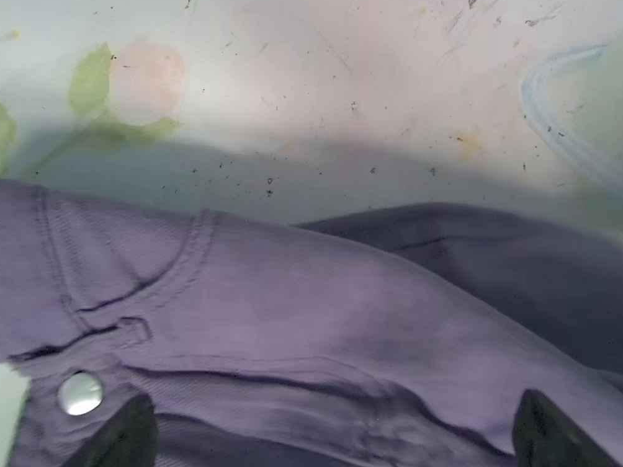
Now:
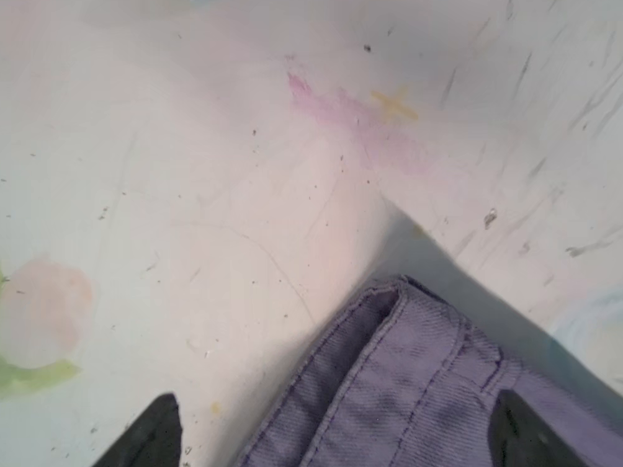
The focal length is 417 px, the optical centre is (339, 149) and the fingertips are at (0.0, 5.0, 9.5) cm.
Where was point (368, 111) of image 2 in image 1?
out of view
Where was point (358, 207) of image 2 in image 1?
out of view
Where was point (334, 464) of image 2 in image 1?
[380, 182]
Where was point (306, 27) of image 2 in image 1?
out of view
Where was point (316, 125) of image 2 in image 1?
out of view
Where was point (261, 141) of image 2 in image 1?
out of view
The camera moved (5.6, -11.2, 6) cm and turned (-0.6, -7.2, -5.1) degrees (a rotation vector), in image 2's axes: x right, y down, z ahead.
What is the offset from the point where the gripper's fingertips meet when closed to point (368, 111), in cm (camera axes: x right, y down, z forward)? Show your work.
Same point in image 1: out of view, so can't triangulate
Depth ≈ 19.1 cm
Right of the camera = (x - centre x) · depth / focal length = (368 - 339) · 19.1 / 417 = 1.3 cm
Down from the camera = (y - centre y) · depth / focal length = (111 - 149) · 19.1 / 417 = -1.7 cm
From the fingertips = (right, down, depth) - fingertips = (1.3, -1.7, 19.1) - (0.0, 5.0, 9.5) = (1.3, -6.7, 9.6) cm
Would the fingertips close on that exact spot? no
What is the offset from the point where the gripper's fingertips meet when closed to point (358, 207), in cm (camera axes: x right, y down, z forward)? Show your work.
Same point in image 1: out of view, so can't triangulate
Depth ≈ 18.9 cm
Right of the camera = (x - centre x) · depth / focal length = (358 - 339) · 18.9 / 417 = 0.9 cm
Down from the camera = (y - centre y) · depth / focal length = (207 - 149) · 18.9 / 417 = 2.6 cm
From the fingertips = (right, down, depth) - fingertips = (0.9, 2.6, 18.9) - (0.0, 5.0, 9.5) = (0.9, -2.4, 9.4) cm
Would the fingertips close on that exact spot? no
